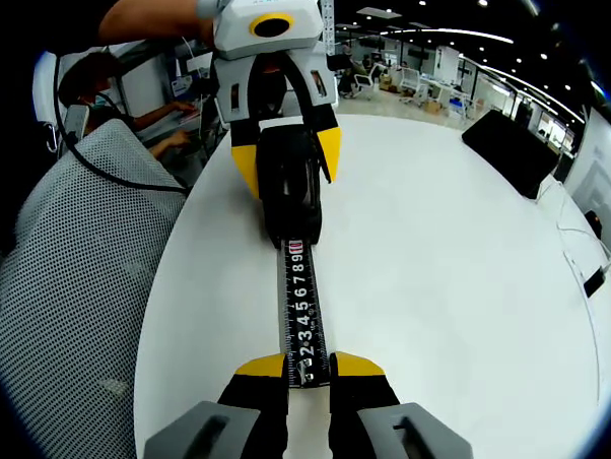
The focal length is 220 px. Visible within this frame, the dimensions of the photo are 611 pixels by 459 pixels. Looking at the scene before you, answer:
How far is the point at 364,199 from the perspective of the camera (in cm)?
22.1

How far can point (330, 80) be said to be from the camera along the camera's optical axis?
0.472 ft

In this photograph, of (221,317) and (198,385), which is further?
(221,317)

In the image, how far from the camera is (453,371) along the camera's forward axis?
9.9 cm

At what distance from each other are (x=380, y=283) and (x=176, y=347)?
6.50 inches

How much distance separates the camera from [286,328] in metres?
0.12

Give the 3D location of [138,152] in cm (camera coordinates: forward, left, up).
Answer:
(20.4, 21.6, 10.5)

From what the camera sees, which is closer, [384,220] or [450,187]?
[384,220]

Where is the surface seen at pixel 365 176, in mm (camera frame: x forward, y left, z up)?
(252, -74, 66)

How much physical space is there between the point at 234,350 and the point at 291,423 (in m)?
0.06

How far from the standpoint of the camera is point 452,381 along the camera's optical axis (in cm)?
9.4

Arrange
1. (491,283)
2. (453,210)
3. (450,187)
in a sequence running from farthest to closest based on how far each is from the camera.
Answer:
1. (450,187)
2. (453,210)
3. (491,283)

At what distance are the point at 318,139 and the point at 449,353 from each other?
0.637 ft

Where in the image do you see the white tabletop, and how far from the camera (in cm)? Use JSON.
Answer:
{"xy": [439, 294], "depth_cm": 14.2}

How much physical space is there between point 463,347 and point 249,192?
10.20 inches

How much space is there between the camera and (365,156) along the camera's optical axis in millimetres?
286

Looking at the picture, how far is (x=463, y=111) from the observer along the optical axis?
2828mm

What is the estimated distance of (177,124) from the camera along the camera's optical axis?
3.207ft
